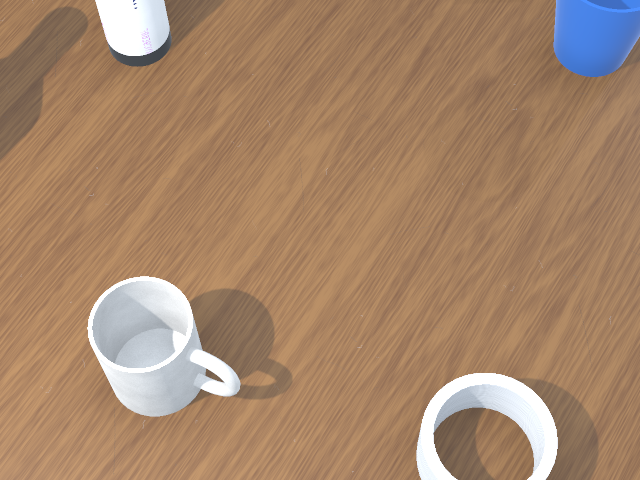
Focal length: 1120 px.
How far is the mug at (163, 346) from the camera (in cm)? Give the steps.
Actual size ≈ 7.4 cm
Opposite edges: (110, 381), (195, 325)
Size in pixels = √((195 - 110)² + (381 - 325)²) = 102 px
Depth = focal length × actual size / size in pixels = 1120 × 7.4 / 102 = 81.3 cm
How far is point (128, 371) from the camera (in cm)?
74.5
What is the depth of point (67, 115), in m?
0.949
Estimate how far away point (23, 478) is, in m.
0.801
